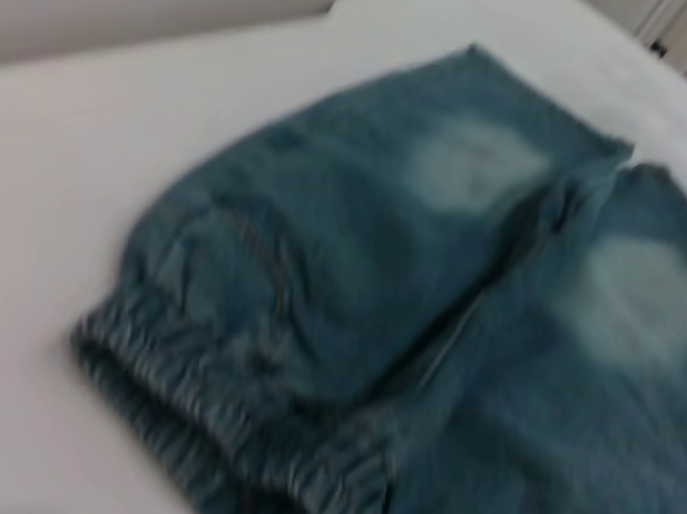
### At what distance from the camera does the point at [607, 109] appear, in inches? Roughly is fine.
About 26 in.

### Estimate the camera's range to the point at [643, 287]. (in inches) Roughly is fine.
18 in, roughly.

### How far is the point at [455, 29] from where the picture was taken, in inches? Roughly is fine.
Around 26 in.

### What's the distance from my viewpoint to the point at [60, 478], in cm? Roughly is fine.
It's 26 cm away.

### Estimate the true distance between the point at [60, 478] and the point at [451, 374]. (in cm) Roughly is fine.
About 18 cm.

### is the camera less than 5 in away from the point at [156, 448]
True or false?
False

